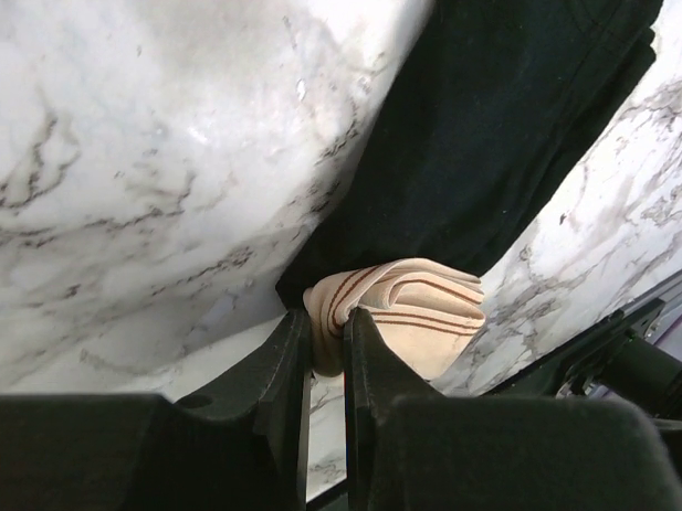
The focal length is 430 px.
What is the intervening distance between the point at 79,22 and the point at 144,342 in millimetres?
84

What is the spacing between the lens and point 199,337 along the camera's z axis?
141mm

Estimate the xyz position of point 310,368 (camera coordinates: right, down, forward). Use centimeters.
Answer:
(-0.9, 3.3, 12.7)

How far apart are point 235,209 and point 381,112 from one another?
0.06 meters

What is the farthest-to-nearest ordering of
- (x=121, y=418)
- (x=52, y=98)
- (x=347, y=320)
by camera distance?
(x=347, y=320) > (x=52, y=98) > (x=121, y=418)

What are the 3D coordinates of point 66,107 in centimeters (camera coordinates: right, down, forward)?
(-5.8, -3.1, 9.2)

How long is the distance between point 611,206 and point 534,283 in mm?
76

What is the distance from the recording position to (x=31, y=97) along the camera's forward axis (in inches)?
3.45

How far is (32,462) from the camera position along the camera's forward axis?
3.1 cm

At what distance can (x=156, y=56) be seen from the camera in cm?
9.6

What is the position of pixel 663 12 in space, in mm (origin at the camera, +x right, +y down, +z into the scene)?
(153, -115, 203)

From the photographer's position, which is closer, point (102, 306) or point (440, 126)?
point (102, 306)

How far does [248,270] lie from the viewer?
139 millimetres

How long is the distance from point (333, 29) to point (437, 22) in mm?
35

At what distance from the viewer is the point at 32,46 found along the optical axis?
0.08m

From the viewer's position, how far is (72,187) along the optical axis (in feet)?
0.33

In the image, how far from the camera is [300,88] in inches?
4.68

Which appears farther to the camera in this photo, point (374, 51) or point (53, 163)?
point (374, 51)

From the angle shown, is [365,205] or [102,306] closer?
[102,306]

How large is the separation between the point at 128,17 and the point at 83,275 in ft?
0.20

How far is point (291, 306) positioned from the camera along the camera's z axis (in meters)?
0.15

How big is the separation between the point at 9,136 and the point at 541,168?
18.4 cm

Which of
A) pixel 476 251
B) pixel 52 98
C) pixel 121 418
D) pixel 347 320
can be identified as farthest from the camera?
pixel 476 251
